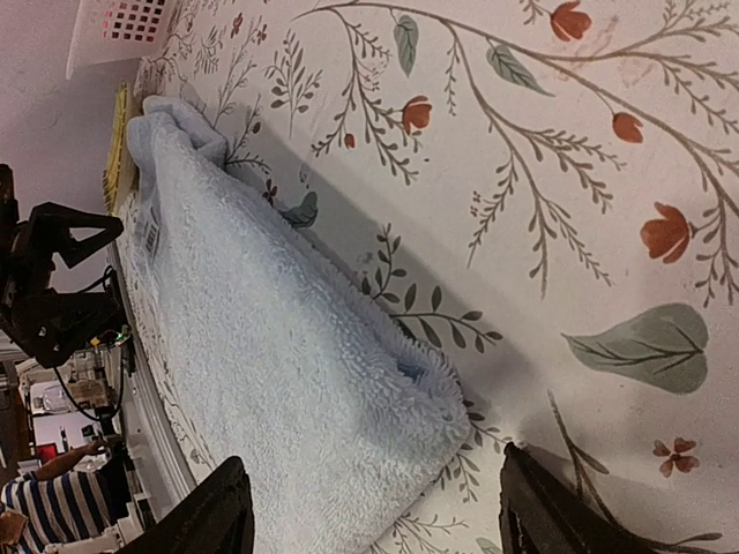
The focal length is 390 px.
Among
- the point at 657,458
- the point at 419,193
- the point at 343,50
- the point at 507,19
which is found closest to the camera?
the point at 657,458

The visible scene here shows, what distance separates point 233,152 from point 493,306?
6.64 inches

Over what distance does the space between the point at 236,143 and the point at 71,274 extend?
2.335ft

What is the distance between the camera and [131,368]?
50.2 cm

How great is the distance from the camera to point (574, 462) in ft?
0.27

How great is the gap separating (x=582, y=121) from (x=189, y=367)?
0.780 ft

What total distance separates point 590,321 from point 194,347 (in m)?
0.21

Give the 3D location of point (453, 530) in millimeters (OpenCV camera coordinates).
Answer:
(27, 84, 109)

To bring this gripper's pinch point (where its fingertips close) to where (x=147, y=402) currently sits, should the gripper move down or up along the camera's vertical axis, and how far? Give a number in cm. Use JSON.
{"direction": "down", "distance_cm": 12.3}

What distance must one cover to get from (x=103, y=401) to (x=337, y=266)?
110.1 cm

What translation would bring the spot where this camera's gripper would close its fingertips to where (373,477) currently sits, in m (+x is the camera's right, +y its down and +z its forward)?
(-0.001, 0.006, 0.010)

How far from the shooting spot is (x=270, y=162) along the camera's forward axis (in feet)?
0.57

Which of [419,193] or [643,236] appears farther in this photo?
[419,193]

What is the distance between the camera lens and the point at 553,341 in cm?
8.6

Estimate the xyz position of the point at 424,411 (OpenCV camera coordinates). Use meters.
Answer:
(0.013, 0.033, 0.092)

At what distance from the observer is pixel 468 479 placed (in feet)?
0.34

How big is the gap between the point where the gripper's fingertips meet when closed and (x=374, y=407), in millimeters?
18

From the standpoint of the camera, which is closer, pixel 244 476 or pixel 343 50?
pixel 244 476

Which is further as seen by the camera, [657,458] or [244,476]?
[244,476]

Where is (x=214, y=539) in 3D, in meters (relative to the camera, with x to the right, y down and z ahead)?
(-0.037, 0.061, 0.072)

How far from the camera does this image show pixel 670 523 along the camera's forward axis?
61 mm

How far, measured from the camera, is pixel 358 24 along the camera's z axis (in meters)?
0.13

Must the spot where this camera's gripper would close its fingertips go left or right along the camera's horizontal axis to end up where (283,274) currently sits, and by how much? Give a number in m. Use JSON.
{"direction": "left", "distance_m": 0.030}

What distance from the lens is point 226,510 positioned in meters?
0.08

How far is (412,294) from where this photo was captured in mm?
118

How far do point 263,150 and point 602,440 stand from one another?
0.18m

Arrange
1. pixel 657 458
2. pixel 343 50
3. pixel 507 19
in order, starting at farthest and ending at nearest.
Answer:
pixel 343 50 > pixel 507 19 > pixel 657 458
